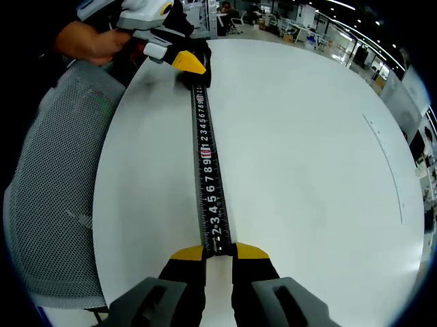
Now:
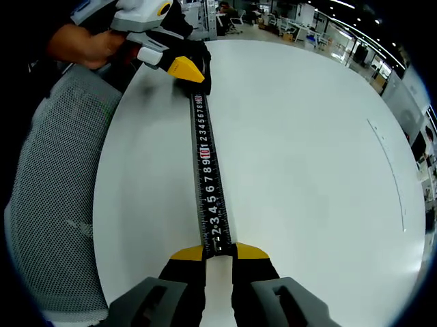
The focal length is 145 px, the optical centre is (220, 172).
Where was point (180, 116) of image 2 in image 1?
[181, 108]
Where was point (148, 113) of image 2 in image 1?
[150, 106]
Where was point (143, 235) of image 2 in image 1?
[140, 219]
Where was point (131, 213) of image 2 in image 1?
[130, 198]
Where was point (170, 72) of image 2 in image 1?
[174, 65]
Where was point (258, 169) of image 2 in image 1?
[254, 156]
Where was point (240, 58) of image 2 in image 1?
[239, 57]
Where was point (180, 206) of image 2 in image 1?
[178, 190]
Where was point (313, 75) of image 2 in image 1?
[310, 74]
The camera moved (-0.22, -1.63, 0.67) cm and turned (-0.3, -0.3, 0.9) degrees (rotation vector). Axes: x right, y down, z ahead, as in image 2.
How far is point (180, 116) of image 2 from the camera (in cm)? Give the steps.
Match in image 1: (181, 108)
Lens distortion: too large to triangulate
Estimated depth ≈ 18.9 cm
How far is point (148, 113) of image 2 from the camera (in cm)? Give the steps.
Match in image 1: (150, 106)
Lens distortion: too large to triangulate
Estimated depth ≈ 19.7 cm
